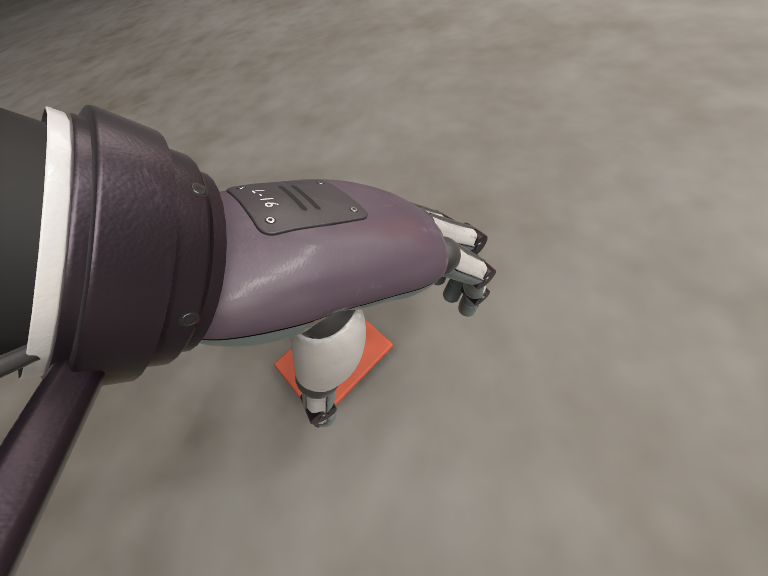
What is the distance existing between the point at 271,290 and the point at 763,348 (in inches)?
15.42

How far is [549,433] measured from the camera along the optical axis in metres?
0.237

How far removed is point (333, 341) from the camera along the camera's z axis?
10.2 centimetres

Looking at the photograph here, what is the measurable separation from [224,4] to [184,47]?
0.403 m

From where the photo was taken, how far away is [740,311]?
26.4 cm

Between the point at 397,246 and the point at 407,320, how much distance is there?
0.213 meters

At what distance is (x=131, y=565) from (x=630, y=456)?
1.318 feet

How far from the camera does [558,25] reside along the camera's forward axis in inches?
24.16

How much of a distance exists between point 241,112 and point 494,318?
672mm

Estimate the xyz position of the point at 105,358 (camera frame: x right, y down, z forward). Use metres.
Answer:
(-0.054, 0.014, 0.057)

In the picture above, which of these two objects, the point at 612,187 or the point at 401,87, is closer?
the point at 612,187

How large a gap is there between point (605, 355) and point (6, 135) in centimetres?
34.9

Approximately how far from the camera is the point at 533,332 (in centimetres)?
28.3

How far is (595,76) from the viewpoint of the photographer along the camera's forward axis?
49.4 centimetres

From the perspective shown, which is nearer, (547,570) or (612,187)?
(547,570)

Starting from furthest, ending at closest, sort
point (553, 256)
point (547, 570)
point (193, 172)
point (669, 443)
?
point (553, 256)
point (669, 443)
point (547, 570)
point (193, 172)

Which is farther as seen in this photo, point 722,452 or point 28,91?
point 28,91

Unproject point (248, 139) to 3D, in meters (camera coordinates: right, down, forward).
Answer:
(-0.261, -0.286, 0.562)

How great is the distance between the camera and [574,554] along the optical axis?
0.199 meters

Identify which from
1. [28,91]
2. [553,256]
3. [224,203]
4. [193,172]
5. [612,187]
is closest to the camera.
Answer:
[193,172]

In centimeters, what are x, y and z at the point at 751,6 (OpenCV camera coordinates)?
(67.6, -51.8, 53.6)

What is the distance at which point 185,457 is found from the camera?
0.271m

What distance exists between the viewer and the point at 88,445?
0.291 m
